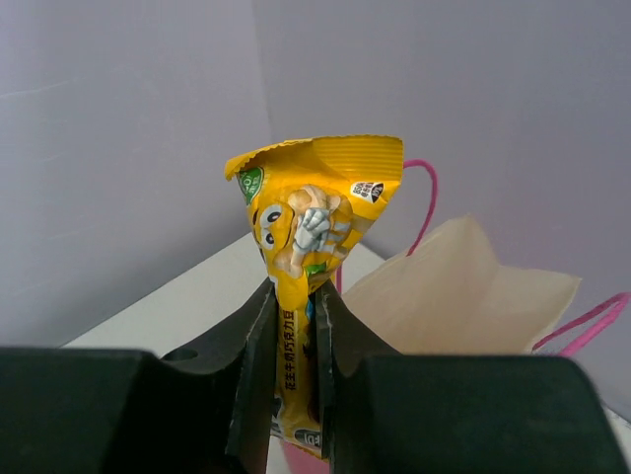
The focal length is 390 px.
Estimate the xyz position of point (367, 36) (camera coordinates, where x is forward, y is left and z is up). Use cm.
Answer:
(44.7, -6.0, 24.1)

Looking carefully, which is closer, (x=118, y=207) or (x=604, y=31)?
(x=604, y=31)

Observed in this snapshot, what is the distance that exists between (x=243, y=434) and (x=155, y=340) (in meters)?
0.556

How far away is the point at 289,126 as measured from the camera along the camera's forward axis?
0.657 meters

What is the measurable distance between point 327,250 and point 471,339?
27.8cm

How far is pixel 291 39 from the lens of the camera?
0.543 meters

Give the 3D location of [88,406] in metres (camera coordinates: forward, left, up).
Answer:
(0.031, 0.018, -0.013)

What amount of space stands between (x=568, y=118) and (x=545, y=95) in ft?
0.094

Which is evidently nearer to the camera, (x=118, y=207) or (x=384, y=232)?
(x=118, y=207)

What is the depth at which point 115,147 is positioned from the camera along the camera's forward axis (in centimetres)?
51.7

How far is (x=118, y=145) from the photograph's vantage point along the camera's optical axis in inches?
20.40

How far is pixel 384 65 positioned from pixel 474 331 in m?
0.312

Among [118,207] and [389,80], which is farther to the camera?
[118,207]

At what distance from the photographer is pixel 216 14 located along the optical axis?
20.36 inches

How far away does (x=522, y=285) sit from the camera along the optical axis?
29.2 centimetres

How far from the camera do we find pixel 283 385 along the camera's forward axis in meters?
0.111

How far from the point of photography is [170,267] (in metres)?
0.675
